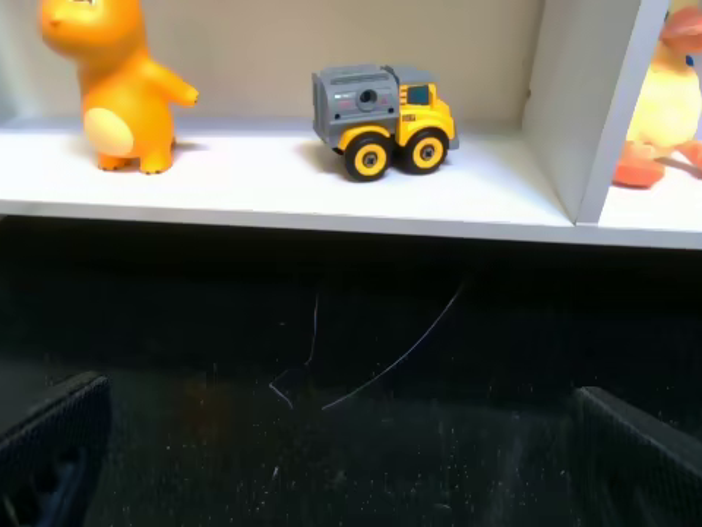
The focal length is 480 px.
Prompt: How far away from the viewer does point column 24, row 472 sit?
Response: 67 millimetres.

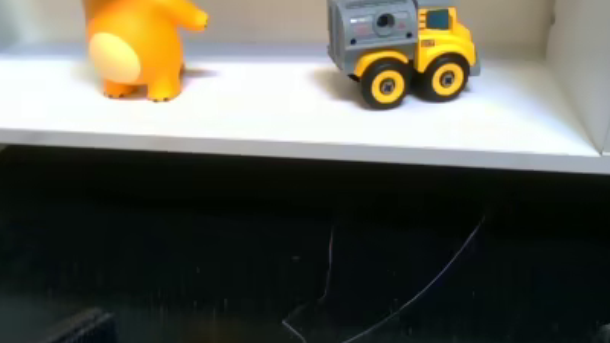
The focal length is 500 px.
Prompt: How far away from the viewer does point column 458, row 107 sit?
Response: 332 millimetres.

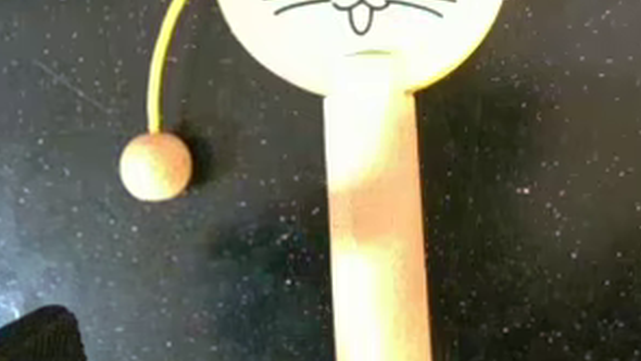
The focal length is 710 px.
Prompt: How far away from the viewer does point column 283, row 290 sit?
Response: 130 millimetres.

